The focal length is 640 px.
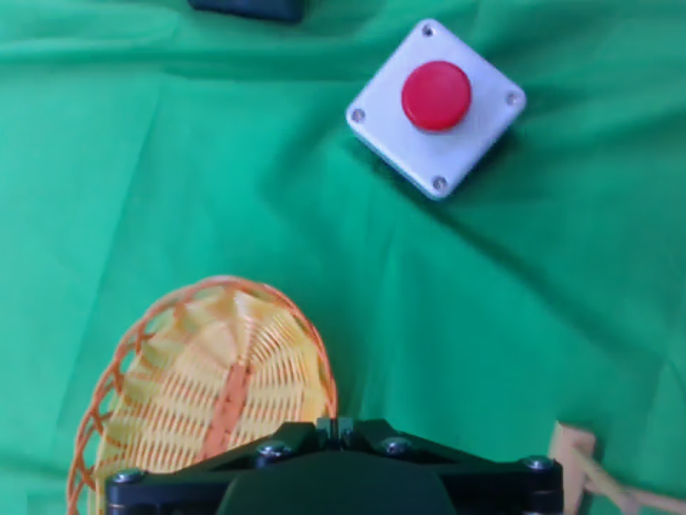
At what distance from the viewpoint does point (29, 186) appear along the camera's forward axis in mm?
436

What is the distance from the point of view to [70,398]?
1.412 feet

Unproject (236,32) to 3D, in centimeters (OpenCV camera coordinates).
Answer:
(-7.0, -14.7, 42.2)

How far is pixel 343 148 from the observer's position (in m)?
0.42

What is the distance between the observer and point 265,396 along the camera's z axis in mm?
408

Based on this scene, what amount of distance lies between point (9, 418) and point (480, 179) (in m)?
0.35

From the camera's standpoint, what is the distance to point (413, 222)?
410mm

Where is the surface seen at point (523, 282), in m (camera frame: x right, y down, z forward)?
(0.113, 0.016, 0.404)

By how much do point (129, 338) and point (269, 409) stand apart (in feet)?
0.32

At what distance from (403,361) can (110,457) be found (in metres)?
0.20

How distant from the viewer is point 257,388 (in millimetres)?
409

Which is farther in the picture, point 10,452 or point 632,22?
point 10,452

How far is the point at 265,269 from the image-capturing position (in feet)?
1.38

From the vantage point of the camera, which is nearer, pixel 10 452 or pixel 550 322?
pixel 550 322

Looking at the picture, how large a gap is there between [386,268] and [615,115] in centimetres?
17.0

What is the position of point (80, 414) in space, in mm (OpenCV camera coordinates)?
(-173, 103, 429)

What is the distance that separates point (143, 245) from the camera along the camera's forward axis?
1.403 feet

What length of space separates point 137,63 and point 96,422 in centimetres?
23.4

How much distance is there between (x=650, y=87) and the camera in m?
0.40

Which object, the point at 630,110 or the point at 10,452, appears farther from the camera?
the point at 10,452

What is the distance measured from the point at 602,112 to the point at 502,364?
168mm
